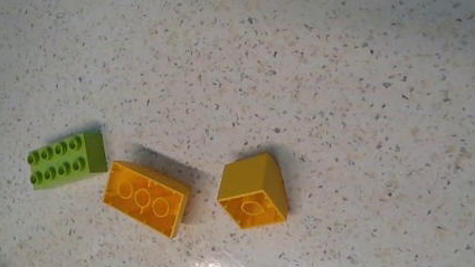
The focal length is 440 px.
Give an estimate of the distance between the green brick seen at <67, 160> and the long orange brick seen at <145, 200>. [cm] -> 8.1 cm
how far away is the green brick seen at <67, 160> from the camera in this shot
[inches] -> 13.0 in
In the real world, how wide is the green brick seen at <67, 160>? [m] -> 0.032 m
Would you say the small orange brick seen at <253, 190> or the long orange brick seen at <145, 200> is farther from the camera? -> The long orange brick
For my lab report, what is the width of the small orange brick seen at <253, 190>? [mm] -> 42 mm
